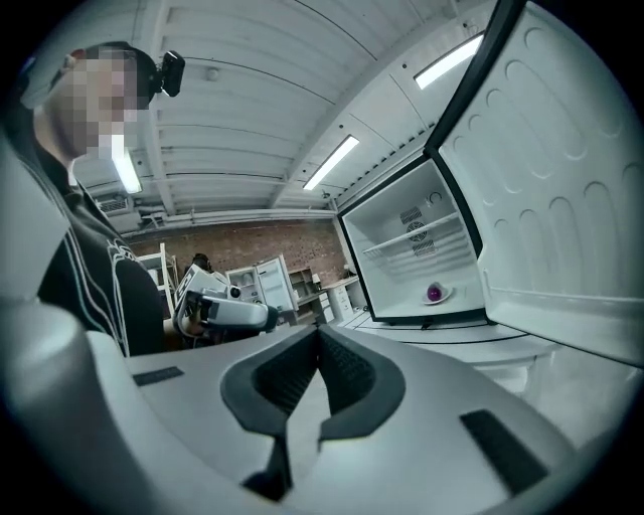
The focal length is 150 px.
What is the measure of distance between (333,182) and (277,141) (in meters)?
1.779

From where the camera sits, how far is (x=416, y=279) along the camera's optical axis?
604 millimetres

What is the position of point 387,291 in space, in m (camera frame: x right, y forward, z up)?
(0.291, 0.622, -0.161)

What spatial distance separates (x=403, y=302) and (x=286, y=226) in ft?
10.775

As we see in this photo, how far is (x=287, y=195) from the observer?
3.216 meters

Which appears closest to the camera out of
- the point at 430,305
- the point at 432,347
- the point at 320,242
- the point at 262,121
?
the point at 432,347

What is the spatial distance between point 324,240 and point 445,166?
3.852 m

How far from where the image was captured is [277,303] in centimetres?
209.1

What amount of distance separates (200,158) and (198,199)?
0.950 m

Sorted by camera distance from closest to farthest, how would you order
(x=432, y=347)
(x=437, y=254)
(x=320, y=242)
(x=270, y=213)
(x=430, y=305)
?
1. (x=432, y=347)
2. (x=430, y=305)
3. (x=437, y=254)
4. (x=270, y=213)
5. (x=320, y=242)

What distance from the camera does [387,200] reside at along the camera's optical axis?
51.3 cm

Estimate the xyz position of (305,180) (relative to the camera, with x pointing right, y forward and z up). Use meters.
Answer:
(-0.316, 2.926, 1.502)

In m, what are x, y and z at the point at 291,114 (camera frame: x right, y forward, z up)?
(-0.355, 1.435, 1.683)

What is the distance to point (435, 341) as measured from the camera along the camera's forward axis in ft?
1.078

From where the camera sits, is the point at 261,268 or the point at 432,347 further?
the point at 261,268

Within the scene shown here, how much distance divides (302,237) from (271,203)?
1.110 metres

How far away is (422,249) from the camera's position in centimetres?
56.7

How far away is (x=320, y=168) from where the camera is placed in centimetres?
213.0

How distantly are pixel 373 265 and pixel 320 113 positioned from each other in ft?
6.726

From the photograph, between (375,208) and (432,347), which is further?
(375,208)

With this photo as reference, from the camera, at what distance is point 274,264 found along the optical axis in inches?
83.22

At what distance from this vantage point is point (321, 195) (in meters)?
3.723
